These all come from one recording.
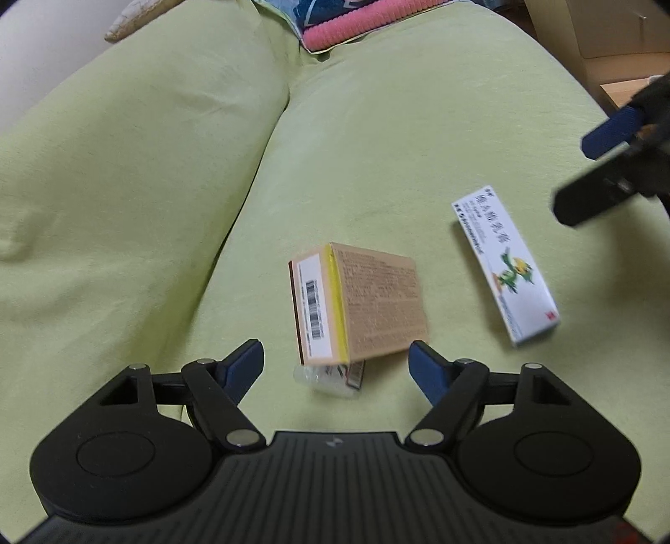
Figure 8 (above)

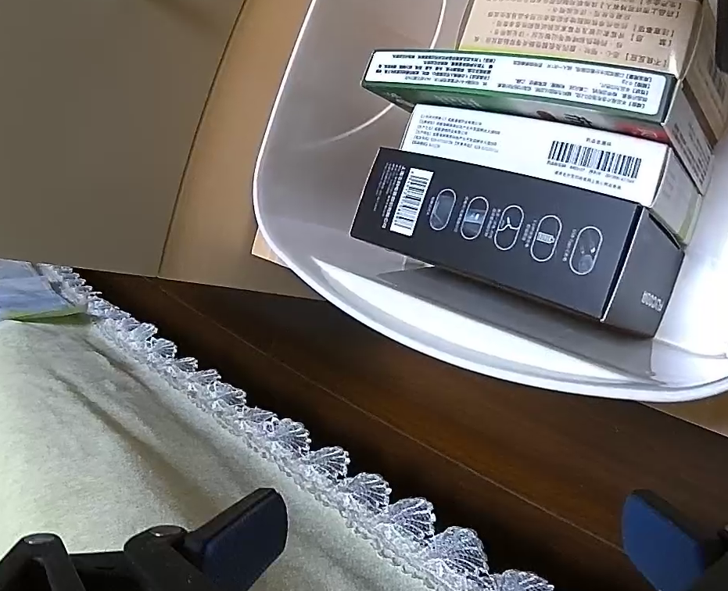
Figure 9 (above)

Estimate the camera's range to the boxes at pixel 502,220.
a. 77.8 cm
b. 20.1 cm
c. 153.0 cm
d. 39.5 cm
b. 20.1 cm
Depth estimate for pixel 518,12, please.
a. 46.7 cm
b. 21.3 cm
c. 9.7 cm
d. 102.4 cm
b. 21.3 cm
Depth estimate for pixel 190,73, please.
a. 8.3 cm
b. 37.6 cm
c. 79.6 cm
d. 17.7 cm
b. 37.6 cm
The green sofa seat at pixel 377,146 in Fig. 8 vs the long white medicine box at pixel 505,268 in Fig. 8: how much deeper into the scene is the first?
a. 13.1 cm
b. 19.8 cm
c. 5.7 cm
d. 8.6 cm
b. 19.8 cm
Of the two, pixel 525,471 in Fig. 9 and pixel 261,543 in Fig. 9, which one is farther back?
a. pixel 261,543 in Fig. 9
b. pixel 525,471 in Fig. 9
b. pixel 525,471 in Fig. 9
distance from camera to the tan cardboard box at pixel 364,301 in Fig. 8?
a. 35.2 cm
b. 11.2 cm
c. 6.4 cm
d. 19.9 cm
d. 19.9 cm
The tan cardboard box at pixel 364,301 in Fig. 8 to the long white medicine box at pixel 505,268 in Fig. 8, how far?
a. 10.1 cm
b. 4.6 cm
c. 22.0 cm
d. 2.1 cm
a. 10.1 cm
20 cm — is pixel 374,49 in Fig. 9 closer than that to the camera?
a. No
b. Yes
a. No
